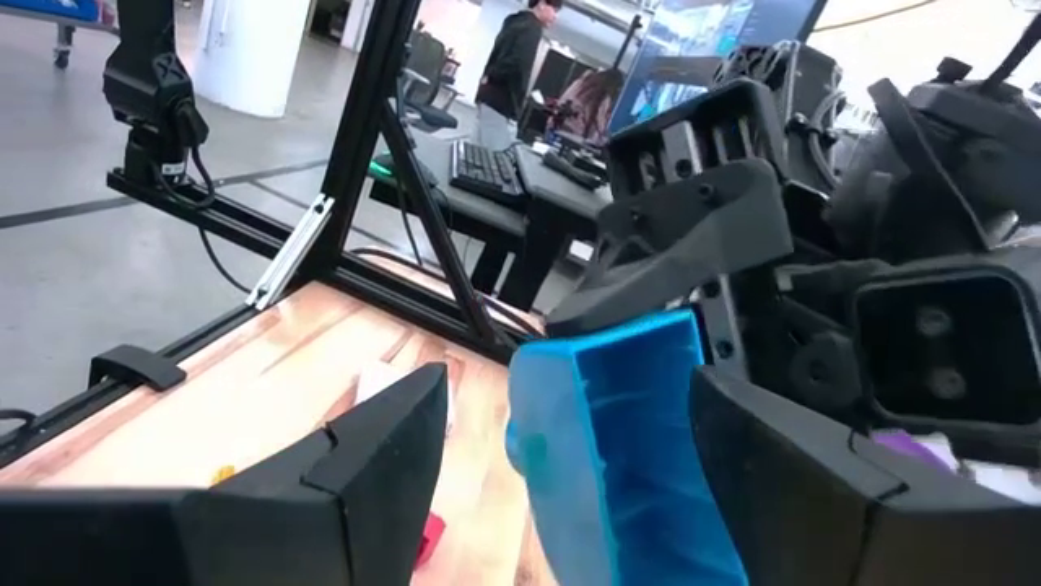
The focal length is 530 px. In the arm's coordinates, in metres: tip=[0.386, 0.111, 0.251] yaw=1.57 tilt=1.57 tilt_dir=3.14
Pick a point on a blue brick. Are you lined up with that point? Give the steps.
Blue brick: pixel (610, 440)
Where the gripper would land if it went straight down: (569, 390)
Gap right in the picture ≈ 0.022 m
Gap up in the picture ≈ 0.019 m, ignoring height (the point only appears below the landing spot because of the viewpoint)
Picture right, in the arm's axes = (cos(yaw), sin(yaw)) = (cos(1.57), sin(1.57)) = (0.001, 1.000)
Picture up, in the arm's axes = (-sin(yaw), cos(yaw)) = (-1.000, 0.001)
Move = gap right × picture right + gap up × picture up = 0.022 × (0.001, 1.000) + 0.019 × (-1.000, 0.001) = (-0.019, 0.022) m
New position = tip + move = (0.386, 0.111) + (-0.019, 0.022) = (0.367, 0.133) m
Distance to move = √((-0.019)² + 0.022²) = 0.029 m
Lined up (within 0.02 m)? 0.029 ≥ 0.02, so no
